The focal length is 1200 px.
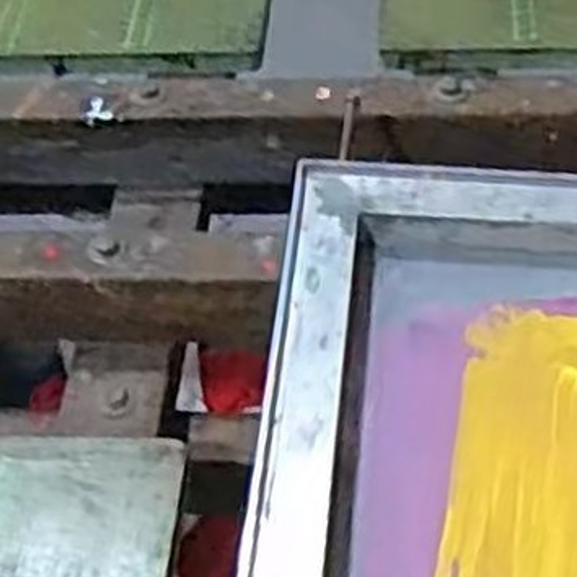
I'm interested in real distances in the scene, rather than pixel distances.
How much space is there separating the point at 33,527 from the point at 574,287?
0.303 metres

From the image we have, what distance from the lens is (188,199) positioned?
0.784 meters

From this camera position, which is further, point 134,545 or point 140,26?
point 140,26

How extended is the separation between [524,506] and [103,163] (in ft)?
1.245

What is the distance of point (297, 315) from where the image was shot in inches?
22.98

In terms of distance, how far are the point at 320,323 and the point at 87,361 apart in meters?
0.185

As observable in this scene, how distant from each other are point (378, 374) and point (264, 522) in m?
0.109

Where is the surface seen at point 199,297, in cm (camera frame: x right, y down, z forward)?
(-5.0, 0.5, 68.3)

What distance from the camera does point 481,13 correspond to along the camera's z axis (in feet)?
2.856

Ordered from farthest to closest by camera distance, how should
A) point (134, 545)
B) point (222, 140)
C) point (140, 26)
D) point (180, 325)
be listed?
point (140, 26)
point (222, 140)
point (180, 325)
point (134, 545)

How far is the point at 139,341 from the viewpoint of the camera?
70.0 cm

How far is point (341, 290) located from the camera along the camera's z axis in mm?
590

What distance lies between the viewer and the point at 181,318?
68.8cm

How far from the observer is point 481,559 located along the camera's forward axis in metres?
0.525

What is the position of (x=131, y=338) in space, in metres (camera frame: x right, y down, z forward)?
(-0.092, 0.029, 0.702)

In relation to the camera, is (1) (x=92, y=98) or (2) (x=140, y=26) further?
(2) (x=140, y=26)

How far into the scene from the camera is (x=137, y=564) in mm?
587

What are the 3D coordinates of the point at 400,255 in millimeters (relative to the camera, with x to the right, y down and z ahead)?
(59, -17, 631)

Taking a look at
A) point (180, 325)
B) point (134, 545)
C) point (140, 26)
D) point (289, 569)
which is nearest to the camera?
point (289, 569)

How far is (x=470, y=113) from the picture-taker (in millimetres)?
739

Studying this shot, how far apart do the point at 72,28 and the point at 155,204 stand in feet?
0.614

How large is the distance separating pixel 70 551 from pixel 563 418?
0.250 metres
